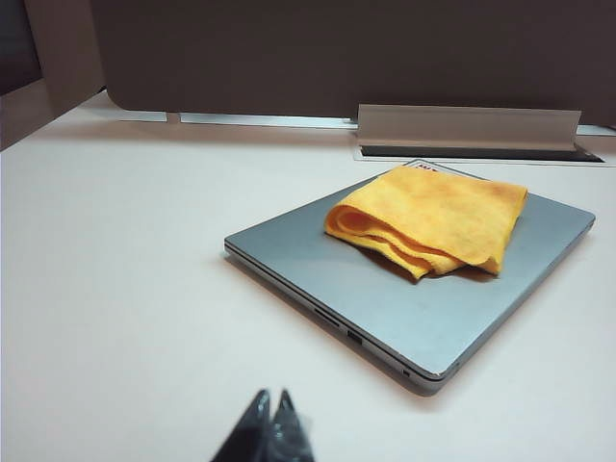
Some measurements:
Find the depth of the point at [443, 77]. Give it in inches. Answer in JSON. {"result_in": 28.0}
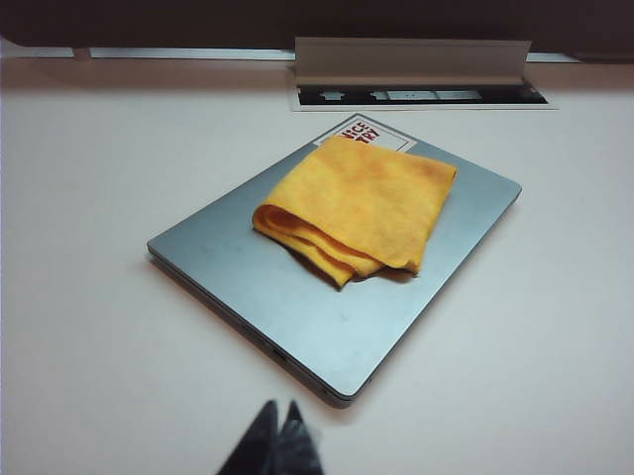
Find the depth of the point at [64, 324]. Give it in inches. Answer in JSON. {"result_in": 14.1}
